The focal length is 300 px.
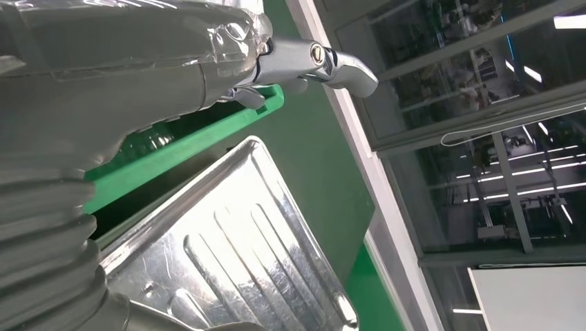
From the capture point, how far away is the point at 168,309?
8.25 inches

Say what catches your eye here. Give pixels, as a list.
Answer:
- tray (234, 255)
